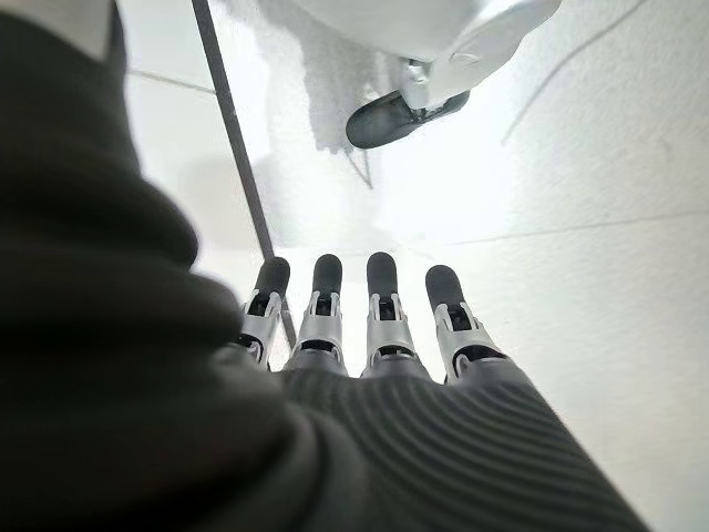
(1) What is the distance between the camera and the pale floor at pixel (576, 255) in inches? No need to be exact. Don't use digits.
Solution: Twenty inches
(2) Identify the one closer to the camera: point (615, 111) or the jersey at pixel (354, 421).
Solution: Not in the image
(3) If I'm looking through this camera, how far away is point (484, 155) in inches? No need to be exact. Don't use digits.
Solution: Twenty inches
